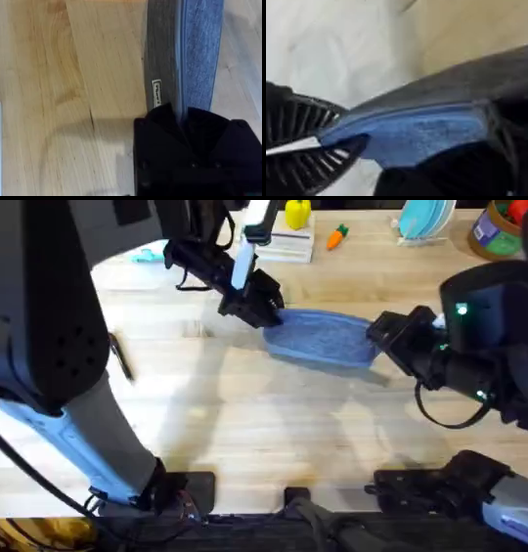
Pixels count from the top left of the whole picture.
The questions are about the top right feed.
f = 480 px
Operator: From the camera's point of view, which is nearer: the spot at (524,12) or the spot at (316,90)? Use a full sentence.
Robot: Looking at the spot at (524,12) and the spot at (316,90), the camera sits closer to the spot at (524,12).
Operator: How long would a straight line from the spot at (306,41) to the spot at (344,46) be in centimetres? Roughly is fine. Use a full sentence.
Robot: The spot at (344,46) lies at a distance from the spot at (306,41) of about 6 cm.
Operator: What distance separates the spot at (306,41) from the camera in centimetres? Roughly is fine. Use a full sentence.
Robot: The picture puts the spot at (306,41) at a depth of 54 cm.
